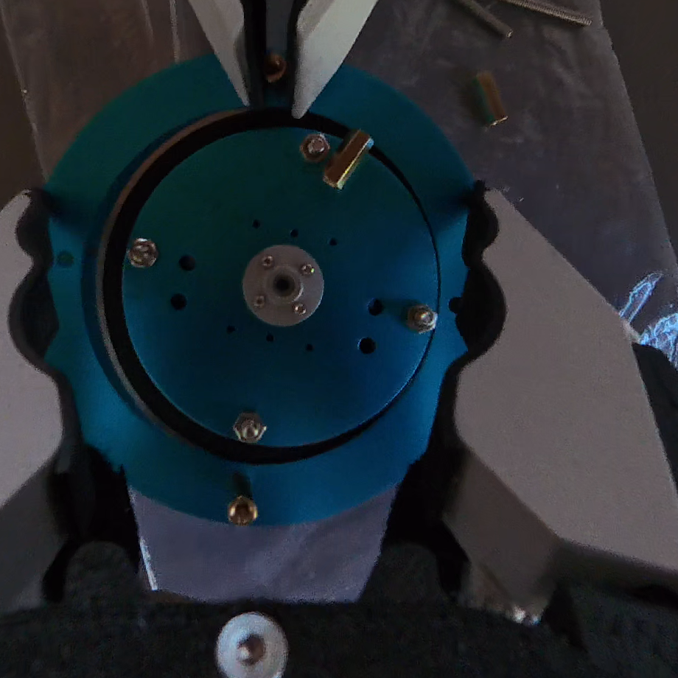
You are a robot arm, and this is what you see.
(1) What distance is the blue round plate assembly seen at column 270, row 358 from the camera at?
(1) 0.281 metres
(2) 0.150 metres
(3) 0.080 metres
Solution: (2)
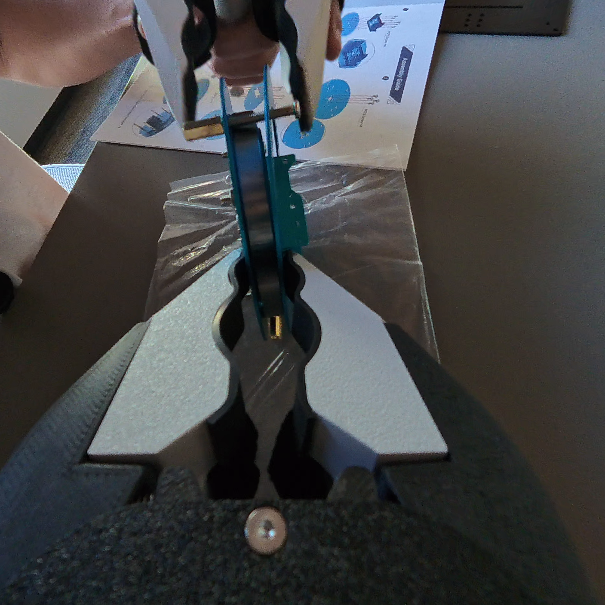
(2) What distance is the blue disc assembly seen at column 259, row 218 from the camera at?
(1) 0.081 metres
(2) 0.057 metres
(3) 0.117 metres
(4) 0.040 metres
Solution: (3)
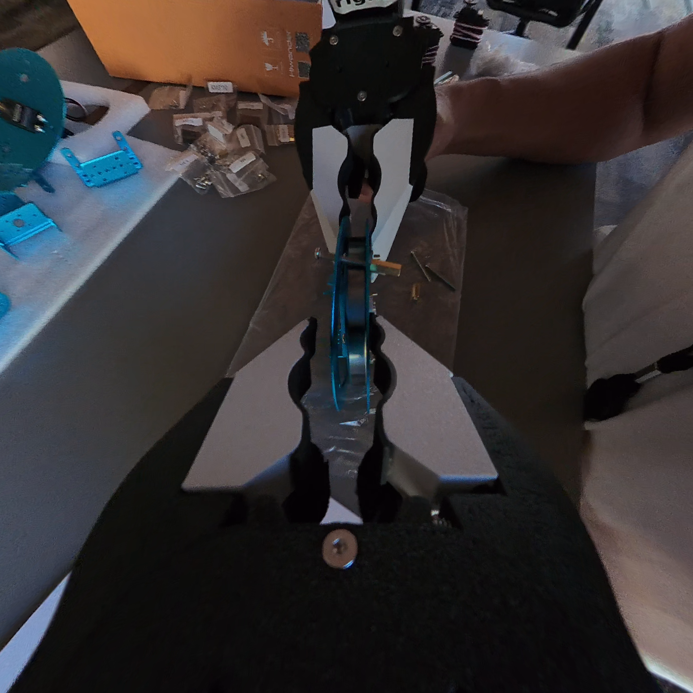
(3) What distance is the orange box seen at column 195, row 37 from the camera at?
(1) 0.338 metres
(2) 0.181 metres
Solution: (1)
